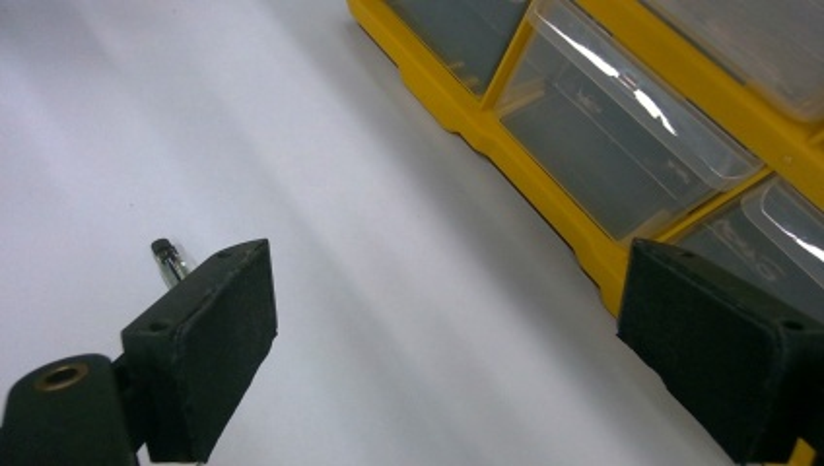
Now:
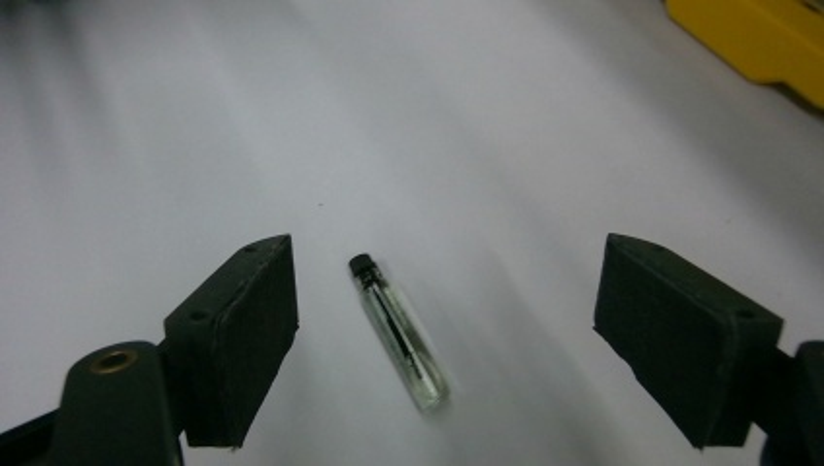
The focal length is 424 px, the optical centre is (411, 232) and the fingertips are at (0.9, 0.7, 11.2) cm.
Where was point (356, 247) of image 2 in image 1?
[158, 234]
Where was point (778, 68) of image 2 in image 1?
[454, 124]
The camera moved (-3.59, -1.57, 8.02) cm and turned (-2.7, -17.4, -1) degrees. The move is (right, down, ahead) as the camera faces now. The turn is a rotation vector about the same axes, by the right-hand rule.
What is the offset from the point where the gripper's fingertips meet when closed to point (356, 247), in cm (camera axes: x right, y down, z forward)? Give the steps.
Match in image 1: (158, 234)
Lens distortion: too large to triangulate
Depth by eye ≈ 14.8 cm
Right of the camera = (x - centre x) * depth / focal length = (356 - 411) * 14.8 / 424 = -1.9 cm
Down from the camera = (y - centre y) * depth / focal length = (247 - 232) * 14.8 / 424 = 0.5 cm
Offset = (right, down, depth) - fingertips = (-1.9, 0.5, 14.8) - (0.9, 0.7, 11.2) = (-2.8, -0.2, 3.6) cm
Between the fingers? no
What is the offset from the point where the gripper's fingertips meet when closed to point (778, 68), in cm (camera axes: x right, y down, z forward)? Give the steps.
Match in image 1: (454, 124)
Lens distortion: small
With the camera's turn undone = (454, 124) rotated by (2.7, 17.4, 1) degrees = (597, 94)
Disparity in x = 597 - 778 = -181 px
Pixels from centre = 597 - 411 = 186 px
Depth = (focal length * move right - pixels from centre * move ahead) / disparity = (424 * (-3.59) - 186 * 8.02) / (-181) = (-1522.16 - 1491.72) / (-181) = -3013.88 / (-181) = 16.7 cm
Right of the camera ≈ 14.6 cm
Down from the camera ≈ -6.5 cm
Offset = (right, down, depth) - fingertips = (14.6, -6.5, 16.7) - (0.9, 0.7, 11.2) = (13.7, -7.2, 5.5) cm
Between the fingers? no
